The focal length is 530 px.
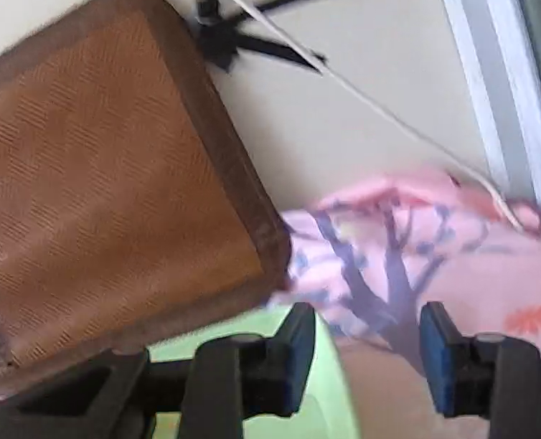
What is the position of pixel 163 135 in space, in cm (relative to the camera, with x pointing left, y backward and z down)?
(10.7, -52.3, -8.2)

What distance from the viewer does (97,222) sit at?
1.766ft

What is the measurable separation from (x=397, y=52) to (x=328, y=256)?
237 mm

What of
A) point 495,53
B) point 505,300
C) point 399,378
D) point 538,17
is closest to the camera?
point 399,378

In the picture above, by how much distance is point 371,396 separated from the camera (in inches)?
11.41

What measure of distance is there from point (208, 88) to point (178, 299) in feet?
0.695

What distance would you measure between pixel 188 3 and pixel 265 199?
8.46 inches

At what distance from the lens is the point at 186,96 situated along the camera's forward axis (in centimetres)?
51.5

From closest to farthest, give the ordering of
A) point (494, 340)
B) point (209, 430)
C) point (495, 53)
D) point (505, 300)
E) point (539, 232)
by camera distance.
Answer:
point (209, 430) < point (494, 340) < point (505, 300) < point (539, 232) < point (495, 53)

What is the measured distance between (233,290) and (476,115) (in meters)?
0.328

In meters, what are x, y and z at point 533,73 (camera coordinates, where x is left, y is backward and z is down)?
(-0.237, -0.432, -0.133)

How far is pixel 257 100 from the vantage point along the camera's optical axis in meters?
0.546

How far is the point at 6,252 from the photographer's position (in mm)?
545

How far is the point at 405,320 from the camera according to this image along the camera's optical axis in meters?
0.351

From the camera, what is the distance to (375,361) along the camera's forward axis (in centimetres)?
32.2

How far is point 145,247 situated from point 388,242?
246mm

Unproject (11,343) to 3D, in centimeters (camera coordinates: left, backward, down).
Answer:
(30.9, -56.6, 14.6)

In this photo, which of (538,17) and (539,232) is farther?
(539,232)

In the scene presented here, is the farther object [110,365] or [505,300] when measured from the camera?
[505,300]

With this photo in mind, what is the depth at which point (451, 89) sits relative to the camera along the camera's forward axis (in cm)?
56.0

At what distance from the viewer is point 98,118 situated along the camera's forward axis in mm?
516

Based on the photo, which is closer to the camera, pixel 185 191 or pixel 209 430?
pixel 209 430

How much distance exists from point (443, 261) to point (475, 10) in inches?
11.01
